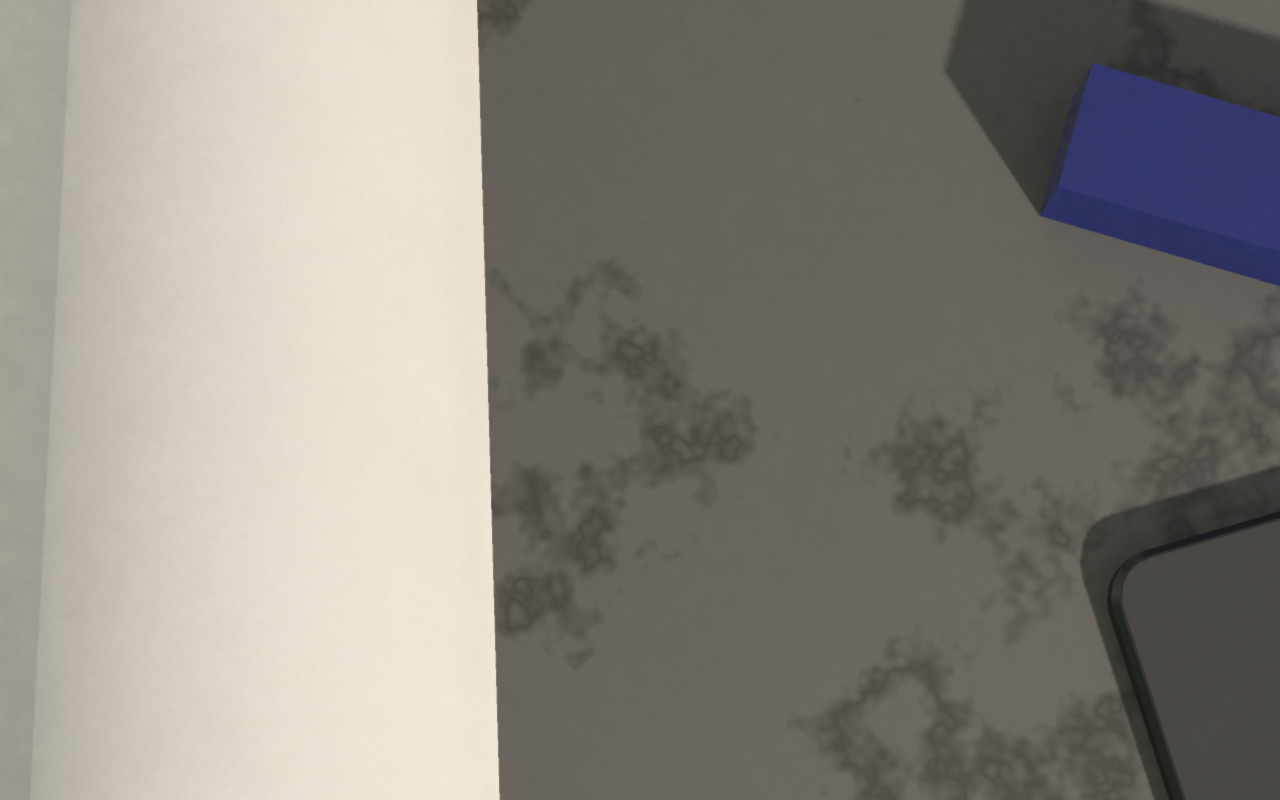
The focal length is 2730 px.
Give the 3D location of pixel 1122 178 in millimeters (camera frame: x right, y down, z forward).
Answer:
(103, -47, 585)

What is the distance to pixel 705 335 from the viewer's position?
602mm

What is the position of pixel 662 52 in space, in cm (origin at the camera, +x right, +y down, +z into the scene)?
(0.5, -7.8, 61.4)

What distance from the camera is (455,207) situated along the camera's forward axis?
0.346 metres

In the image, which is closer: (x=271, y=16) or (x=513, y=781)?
(x=271, y=16)

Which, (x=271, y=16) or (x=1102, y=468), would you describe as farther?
(x=1102, y=468)

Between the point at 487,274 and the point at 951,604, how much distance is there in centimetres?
12.5

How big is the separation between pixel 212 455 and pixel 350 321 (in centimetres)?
2.6

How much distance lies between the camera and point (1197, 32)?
24.29 inches

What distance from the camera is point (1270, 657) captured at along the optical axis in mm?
583

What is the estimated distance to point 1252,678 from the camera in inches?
22.90

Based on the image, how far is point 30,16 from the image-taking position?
333 millimetres

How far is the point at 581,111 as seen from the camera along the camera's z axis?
61.1cm

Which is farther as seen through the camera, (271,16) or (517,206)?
(517,206)

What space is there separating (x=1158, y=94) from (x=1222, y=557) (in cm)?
10.1

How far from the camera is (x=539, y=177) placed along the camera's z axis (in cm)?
60.8

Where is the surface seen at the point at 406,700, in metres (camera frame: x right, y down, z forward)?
(-0.026, 0.034, 0.305)

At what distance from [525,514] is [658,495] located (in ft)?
0.096

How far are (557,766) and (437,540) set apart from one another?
0.273 meters

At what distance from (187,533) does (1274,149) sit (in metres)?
0.349

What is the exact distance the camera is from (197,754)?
28.7cm
